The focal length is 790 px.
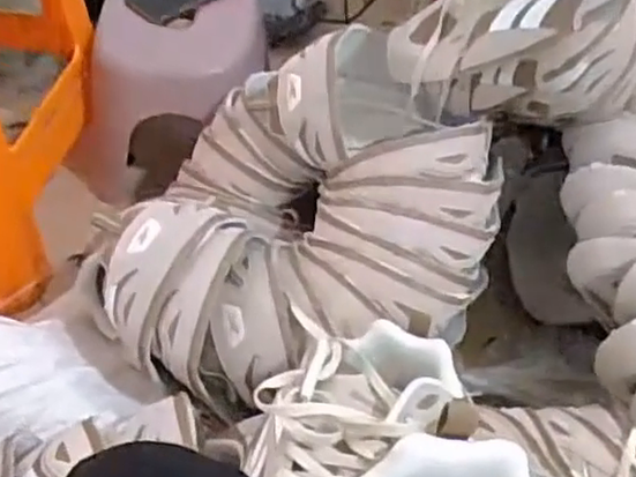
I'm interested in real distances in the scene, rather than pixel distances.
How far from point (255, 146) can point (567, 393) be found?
1.308ft

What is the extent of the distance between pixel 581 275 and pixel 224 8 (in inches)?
21.53

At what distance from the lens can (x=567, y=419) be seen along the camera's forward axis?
2.157 ft

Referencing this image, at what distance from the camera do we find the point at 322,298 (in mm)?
673

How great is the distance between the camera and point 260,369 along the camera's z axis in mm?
661

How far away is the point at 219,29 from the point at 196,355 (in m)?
0.480

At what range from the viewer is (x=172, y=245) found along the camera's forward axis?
65.4cm

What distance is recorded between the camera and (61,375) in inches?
26.91

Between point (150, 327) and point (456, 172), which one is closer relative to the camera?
point (150, 327)

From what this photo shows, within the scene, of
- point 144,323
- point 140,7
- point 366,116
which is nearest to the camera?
point 144,323

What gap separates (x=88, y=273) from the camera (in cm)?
73.1

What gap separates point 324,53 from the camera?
0.769 meters

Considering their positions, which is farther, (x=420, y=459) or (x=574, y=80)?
(x=574, y=80)

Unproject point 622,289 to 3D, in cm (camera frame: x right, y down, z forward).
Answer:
(26.2, 4.4, 68.7)

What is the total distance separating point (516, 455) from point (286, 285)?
336 millimetres

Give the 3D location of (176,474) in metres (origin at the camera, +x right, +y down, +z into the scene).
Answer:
(-0.059, 0.098, 0.326)

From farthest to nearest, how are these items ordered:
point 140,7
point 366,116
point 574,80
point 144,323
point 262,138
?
point 140,7, point 366,116, point 262,138, point 574,80, point 144,323

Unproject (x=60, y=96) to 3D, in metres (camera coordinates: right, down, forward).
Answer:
(-0.294, -0.162, 0.888)

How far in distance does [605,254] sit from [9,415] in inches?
20.98

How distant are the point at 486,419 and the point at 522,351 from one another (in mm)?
207

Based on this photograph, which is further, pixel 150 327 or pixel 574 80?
pixel 574 80

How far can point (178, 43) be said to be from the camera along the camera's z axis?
952mm

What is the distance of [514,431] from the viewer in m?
0.624
